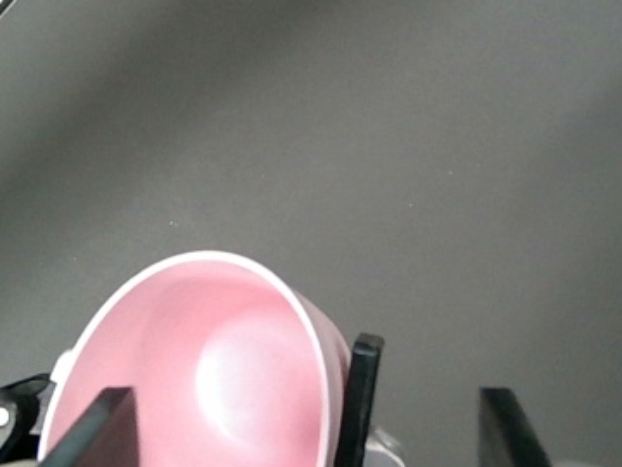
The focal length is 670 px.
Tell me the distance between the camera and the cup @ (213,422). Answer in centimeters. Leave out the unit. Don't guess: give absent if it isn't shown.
23.1
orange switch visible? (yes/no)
no
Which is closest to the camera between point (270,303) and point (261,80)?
point (270,303)
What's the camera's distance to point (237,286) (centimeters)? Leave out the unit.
21.7
